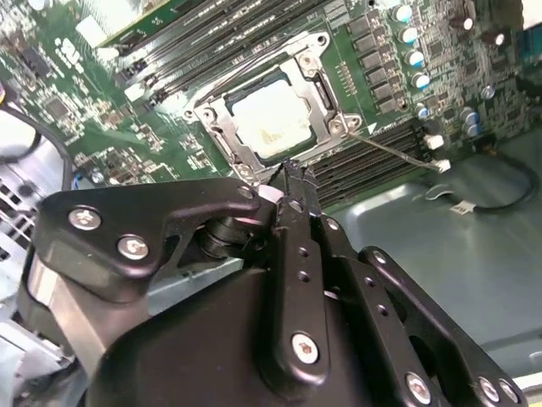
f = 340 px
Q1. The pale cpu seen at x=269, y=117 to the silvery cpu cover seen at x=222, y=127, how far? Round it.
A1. Just about 3 cm.

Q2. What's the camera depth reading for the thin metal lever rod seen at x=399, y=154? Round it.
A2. It's roughly 23 cm from the lens.

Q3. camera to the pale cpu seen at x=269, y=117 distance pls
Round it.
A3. It's about 21 cm away.

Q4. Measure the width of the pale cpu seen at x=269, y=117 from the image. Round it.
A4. Maybe 5 cm.

